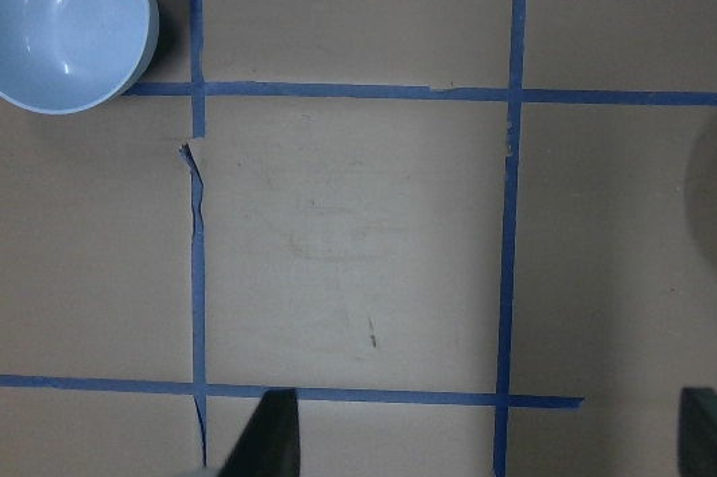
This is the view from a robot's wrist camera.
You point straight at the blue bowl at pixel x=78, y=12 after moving 11.0 in to the left and 5.8 in up.
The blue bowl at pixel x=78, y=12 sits 18.2 in from the camera.
